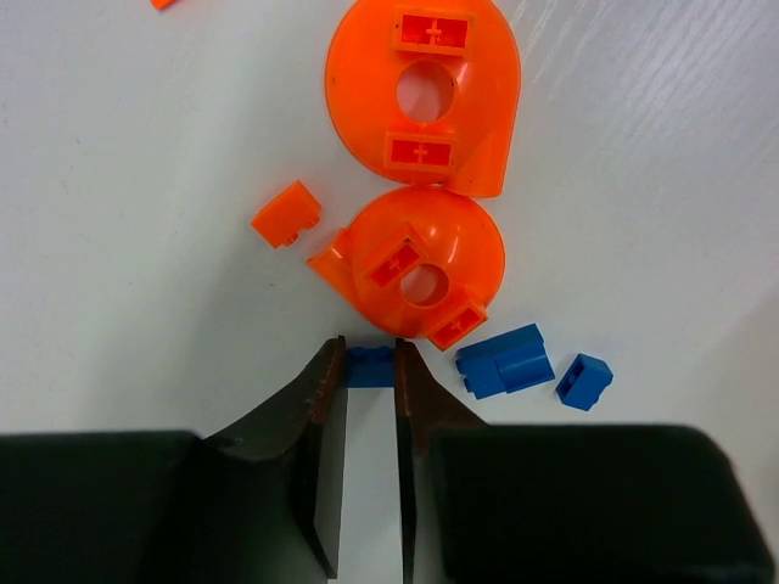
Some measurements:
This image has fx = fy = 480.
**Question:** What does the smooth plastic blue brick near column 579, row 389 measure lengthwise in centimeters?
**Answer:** 1.8 centimetres

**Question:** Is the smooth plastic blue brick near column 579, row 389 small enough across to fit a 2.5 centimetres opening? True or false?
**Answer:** True

